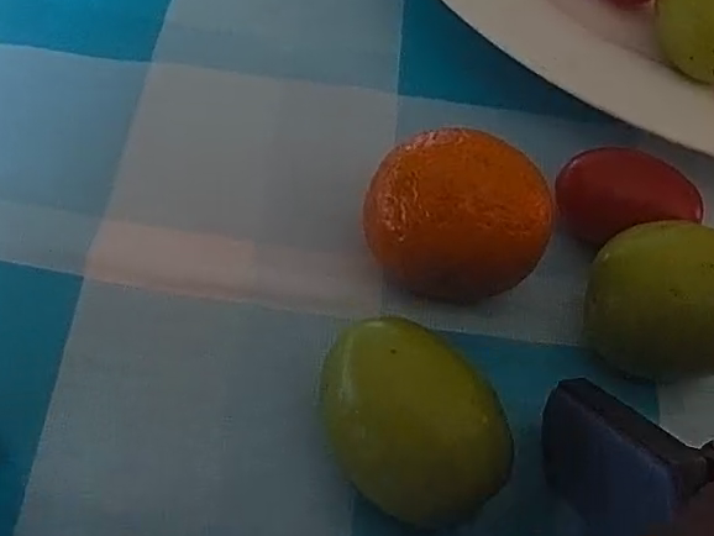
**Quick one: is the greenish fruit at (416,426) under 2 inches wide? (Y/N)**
Y

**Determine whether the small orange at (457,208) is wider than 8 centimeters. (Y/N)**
N

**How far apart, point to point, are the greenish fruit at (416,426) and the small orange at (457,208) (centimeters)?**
roughly 3.9 centimeters

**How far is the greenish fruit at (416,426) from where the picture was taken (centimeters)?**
roughly 13.8 centimeters

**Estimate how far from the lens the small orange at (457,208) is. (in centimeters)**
roughly 15.6 centimeters

